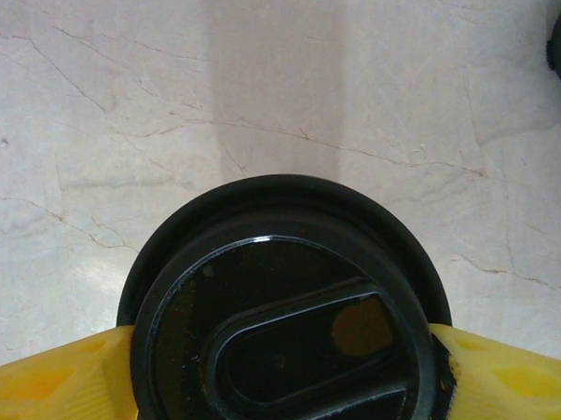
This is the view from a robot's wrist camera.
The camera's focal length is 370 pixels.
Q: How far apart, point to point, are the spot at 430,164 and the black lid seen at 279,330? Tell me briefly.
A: About 14.9 centimeters apart.
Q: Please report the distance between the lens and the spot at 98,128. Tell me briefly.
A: I'd estimate 20.4 centimeters.
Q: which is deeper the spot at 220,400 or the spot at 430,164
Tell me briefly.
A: The spot at 430,164 sits farther back.
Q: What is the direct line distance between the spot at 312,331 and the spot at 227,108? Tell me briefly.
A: I'd say 14.8 centimeters.
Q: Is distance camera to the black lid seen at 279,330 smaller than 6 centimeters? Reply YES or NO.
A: NO
